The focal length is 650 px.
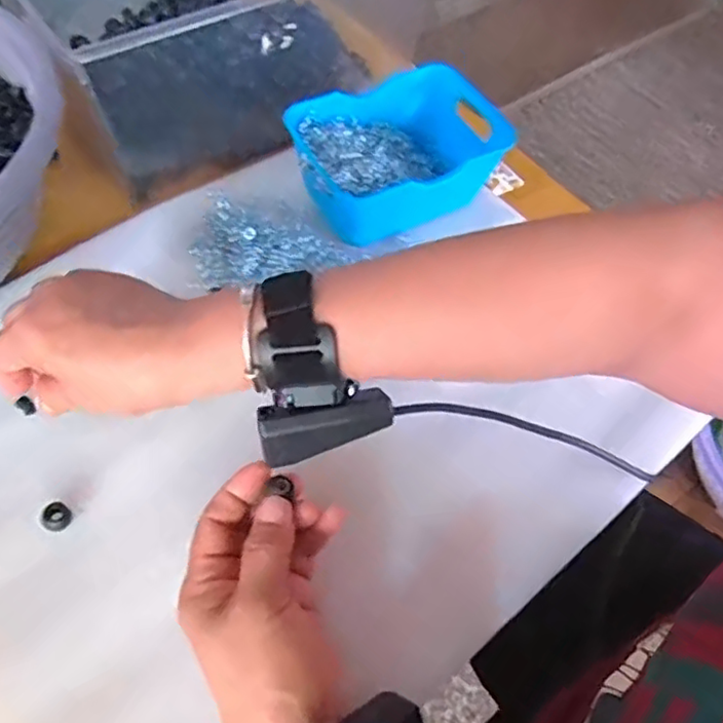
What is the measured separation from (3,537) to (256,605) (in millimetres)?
155

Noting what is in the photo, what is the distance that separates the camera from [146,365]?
302 mm

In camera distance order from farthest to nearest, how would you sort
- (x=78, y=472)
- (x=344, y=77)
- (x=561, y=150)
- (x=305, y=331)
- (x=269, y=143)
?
(x=561, y=150)
(x=344, y=77)
(x=269, y=143)
(x=78, y=472)
(x=305, y=331)

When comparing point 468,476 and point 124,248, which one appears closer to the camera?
point 468,476

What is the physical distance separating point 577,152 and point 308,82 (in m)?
0.930

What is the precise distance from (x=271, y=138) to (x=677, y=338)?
384mm

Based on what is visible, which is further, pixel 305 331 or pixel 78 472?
pixel 78 472

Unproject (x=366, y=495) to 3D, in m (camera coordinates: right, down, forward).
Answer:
(0.003, 0.082, 0.397)

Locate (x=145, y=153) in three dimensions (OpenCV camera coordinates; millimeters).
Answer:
(-171, -165, 513)

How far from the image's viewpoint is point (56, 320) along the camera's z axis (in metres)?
0.308

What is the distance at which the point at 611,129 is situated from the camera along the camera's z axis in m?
1.382

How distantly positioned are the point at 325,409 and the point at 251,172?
272 millimetres

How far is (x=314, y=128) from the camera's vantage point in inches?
18.53

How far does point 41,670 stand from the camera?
1.052ft

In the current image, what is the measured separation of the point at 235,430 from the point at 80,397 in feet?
0.325

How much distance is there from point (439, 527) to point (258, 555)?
132 millimetres

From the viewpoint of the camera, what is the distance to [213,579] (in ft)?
1.019

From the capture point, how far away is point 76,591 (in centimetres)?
34.5

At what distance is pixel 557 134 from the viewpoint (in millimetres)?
1374

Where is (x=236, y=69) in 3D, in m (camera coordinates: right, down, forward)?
(-0.105, -0.246, 0.544)

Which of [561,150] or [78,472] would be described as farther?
[561,150]

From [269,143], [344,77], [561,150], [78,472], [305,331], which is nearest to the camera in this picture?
[305,331]

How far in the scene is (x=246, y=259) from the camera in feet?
1.522
